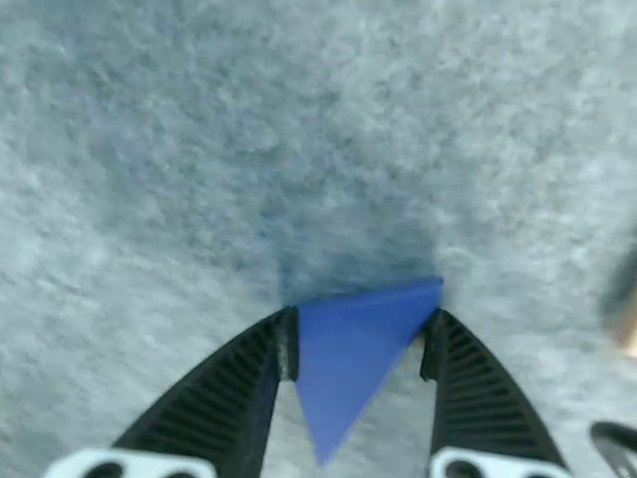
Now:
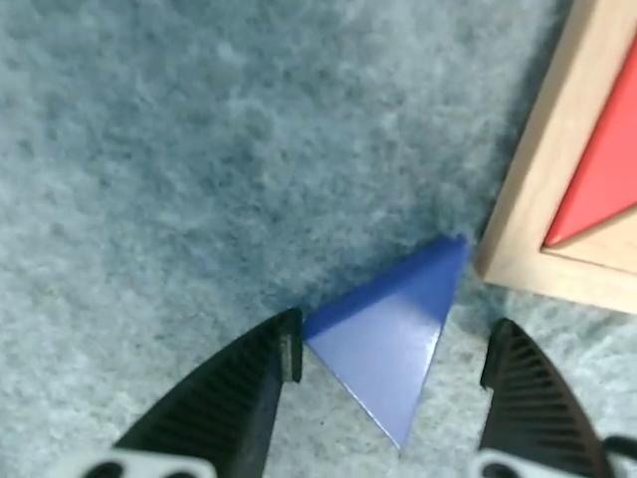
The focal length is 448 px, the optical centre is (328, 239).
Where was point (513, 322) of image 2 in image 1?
on the gripper
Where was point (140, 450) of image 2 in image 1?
on the gripper
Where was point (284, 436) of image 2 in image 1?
out of view
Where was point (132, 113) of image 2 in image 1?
[347, 263]
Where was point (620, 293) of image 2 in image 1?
out of view
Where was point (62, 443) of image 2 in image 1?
out of view
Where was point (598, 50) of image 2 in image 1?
out of view
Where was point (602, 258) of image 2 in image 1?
out of view
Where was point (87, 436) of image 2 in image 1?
out of view
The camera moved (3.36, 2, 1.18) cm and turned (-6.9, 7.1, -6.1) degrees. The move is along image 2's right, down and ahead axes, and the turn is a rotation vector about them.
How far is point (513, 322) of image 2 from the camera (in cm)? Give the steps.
In image 1: it moves with the camera, so can't triangulate
Depth by eye ≈ 11.4 cm
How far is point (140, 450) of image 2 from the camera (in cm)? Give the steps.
In image 1: it moves with the camera, so can't triangulate
Depth by eye ≈ 7.5 cm
